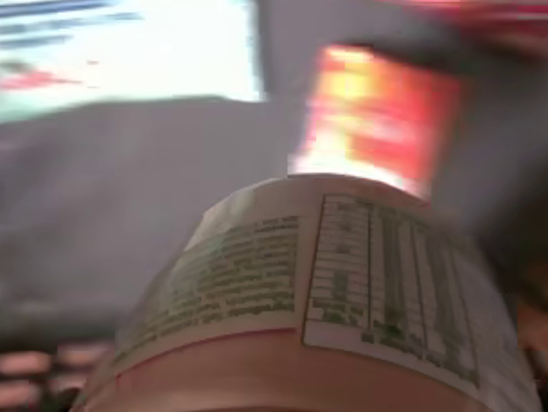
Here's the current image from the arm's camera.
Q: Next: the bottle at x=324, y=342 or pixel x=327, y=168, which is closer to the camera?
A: the bottle at x=324, y=342
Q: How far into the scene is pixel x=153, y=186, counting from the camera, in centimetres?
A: 29.2 centimetres
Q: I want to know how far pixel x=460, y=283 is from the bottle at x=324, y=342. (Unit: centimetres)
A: 3.1 centimetres
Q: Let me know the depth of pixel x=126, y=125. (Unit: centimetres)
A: 28.1 centimetres
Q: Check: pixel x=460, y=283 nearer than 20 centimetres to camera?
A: yes
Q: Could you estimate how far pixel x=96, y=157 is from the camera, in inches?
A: 11.2 inches
